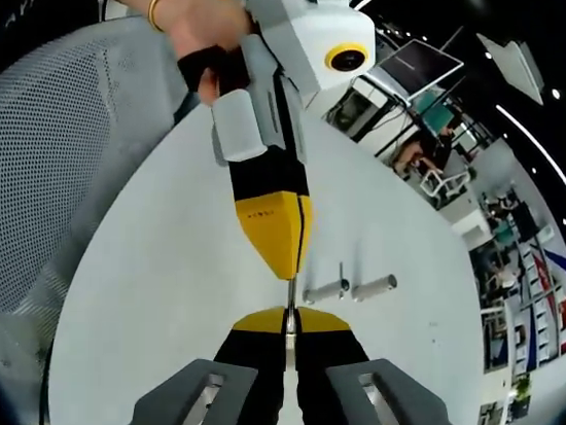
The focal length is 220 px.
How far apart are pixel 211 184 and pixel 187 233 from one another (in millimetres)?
72

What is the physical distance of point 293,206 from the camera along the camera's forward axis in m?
0.10

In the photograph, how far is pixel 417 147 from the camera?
1896mm

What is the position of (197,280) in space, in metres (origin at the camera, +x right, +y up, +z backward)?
(-0.082, -0.065, -0.192)

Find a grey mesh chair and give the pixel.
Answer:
(21, 197)

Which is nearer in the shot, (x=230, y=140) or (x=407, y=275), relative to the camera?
(x=230, y=140)

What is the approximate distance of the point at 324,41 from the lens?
92 mm

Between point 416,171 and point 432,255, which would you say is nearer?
point 432,255

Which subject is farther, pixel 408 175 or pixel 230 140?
pixel 408 175

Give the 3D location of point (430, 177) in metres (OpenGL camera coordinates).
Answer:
(1.632, 0.384, -1.999)

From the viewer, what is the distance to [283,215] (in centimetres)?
9.8

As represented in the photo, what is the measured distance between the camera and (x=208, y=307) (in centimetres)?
18.4

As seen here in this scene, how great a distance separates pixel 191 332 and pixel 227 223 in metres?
0.12

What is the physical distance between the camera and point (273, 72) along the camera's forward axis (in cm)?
10.6

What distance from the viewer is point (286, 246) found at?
102mm

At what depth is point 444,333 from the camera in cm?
35.3

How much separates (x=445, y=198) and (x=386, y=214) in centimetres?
341.2

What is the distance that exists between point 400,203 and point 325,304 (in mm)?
391
